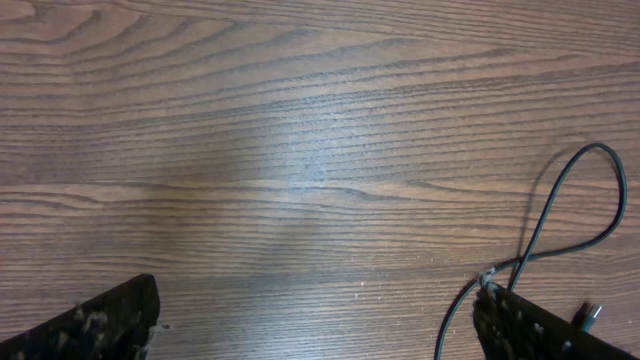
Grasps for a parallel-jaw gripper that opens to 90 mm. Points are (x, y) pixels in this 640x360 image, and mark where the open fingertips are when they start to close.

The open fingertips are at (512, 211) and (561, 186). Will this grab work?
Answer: Yes

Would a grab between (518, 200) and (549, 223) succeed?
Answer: Yes

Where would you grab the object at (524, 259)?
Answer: [[522, 174], [558, 199]]

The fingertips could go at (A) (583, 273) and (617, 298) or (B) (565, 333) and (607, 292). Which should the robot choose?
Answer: B

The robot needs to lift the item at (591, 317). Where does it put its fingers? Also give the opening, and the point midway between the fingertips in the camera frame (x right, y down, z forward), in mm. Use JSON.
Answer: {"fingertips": [[568, 303], [601, 323]], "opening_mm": 45, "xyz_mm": [253, 128, 310]}

